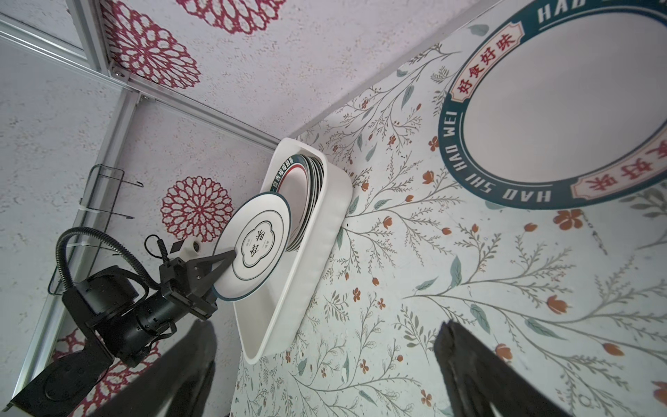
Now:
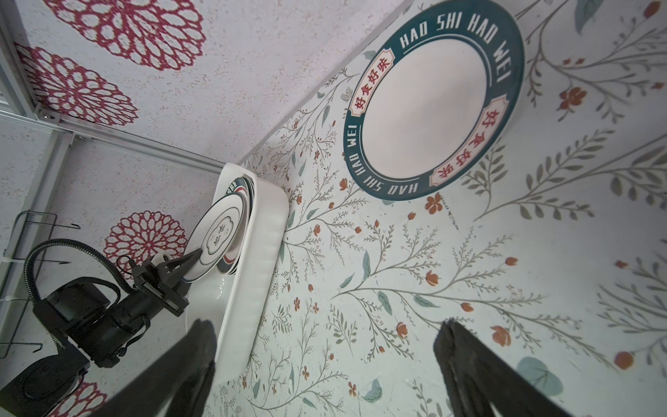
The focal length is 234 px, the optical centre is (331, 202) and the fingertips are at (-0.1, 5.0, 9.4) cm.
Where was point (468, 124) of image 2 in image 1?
[649, 127]
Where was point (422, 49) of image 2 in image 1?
[572, 25]
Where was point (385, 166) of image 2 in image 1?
[498, 166]
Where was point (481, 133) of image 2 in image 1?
out of view
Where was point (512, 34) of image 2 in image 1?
out of view
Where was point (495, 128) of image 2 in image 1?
out of view
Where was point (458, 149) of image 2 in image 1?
[625, 157]
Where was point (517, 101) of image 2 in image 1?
out of view
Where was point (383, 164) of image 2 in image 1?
[494, 162]
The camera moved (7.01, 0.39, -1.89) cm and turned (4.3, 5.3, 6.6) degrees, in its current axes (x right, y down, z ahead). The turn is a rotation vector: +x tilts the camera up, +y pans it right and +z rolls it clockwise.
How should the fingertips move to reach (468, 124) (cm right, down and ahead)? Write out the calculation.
In image 1: (649, 127)
Lens distortion: small
Corrected for the turn = (649, 127) rotated by (-4.3, -5.3, -6.6) degrees = (580, 123)
Shift in x = 580 − 468 = 112 px
Pixels from centre = 580 − 331 = 249 px
Depth = (focal length × move right − pixels from centre × move ahead) ÷ shift = (234 × 7.01 − 249 × (-1.89)) ÷ 112 = (1640.34 − (-470.61)) ÷ 112 = 2110.95 ÷ 112 = 18.8 cm
Right of the camera ≈ 11.1 cm
Down from the camera ≈ -5.9 cm
Offset = (right, down, depth) − fingertips = (11.1, -5.9, 18.8) − (-0.1, 5.0, 9.4) = (11.2, -10.9, 9.4) cm
Between the fingers? no
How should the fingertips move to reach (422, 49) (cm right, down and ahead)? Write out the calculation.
In image 1: (572, 25)
Lens distortion: small
Corrected for the turn = (572, 25) rotated by (-4.3, -5.3, -6.6) degrees = (503, 42)
Shift in x = 503 − 422 = 81 px
Pixels from centre = 503 − 331 = 172 px
Depth = (focal length × move right − pixels from centre × move ahead) ÷ shift = (234 × 7.01 − 172 × (-1.89)) ÷ 81 = (1640.34 − (-325.08)) ÷ 81 = 1965.42 ÷ 81 = 24.3 cm
Right of the camera ≈ 9.5 cm
Down from the camera ≈ -15.0 cm
Offset = (right, down, depth) − fingertips = (9.5, -15.0, 24.3) − (-0.1, 5.0, 9.4) = (9.6, -20.0, 14.9) cm
Between the fingers? no
